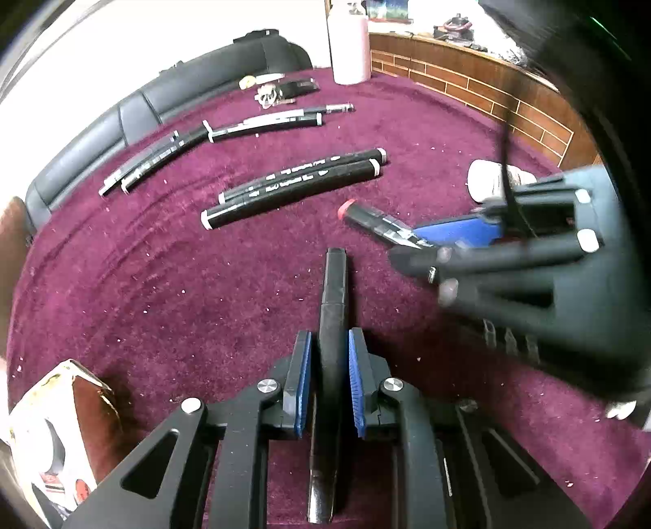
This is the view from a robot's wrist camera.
Estimate the distance from the camera to the plain black pen located at (333, 309).
119 mm
Using depth, how far is point (352, 233) from the plain black pen located at (333, 309)?
62 mm
which one is more distant point (234, 235) or point (367, 105)
point (367, 105)
